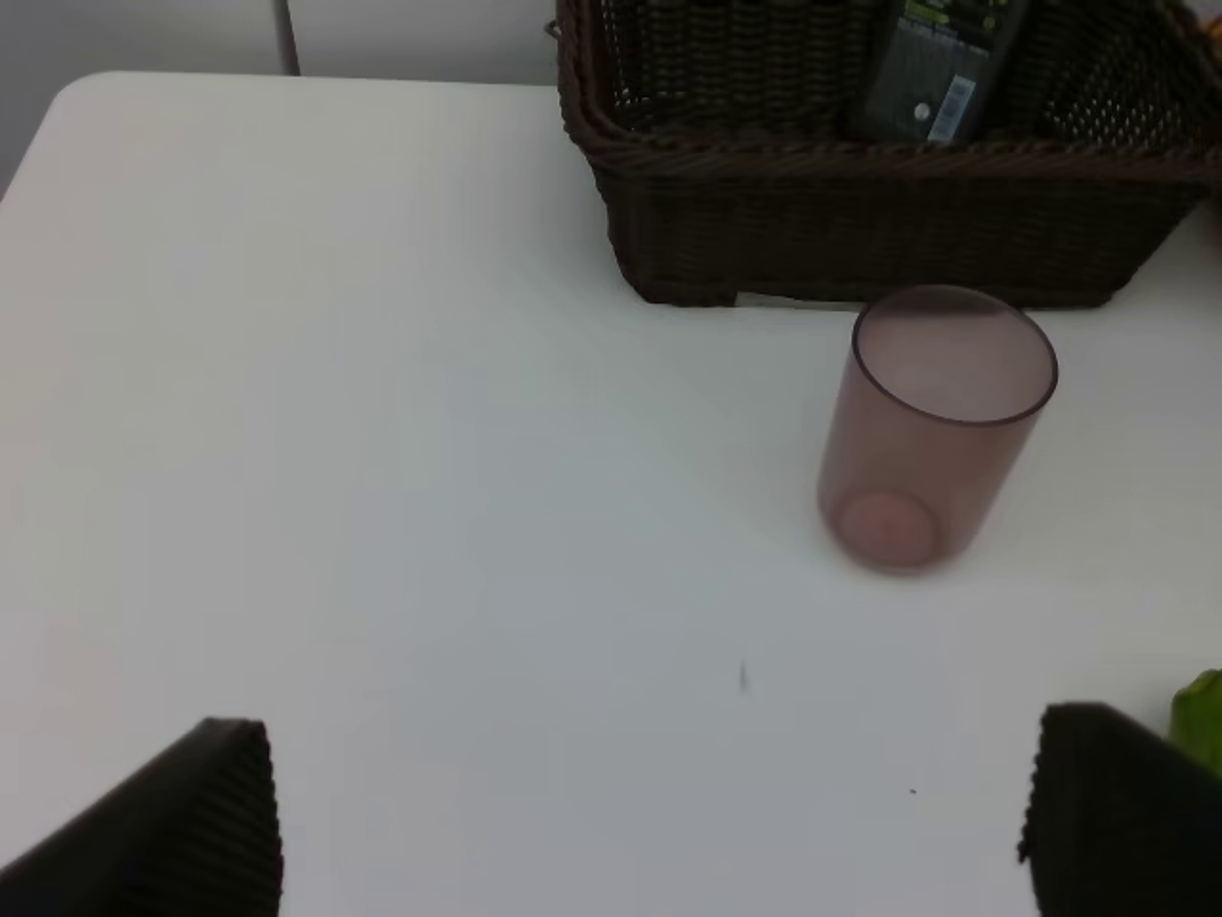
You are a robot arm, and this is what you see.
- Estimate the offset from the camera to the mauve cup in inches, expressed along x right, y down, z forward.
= (4.7, -1.2, 16.7)
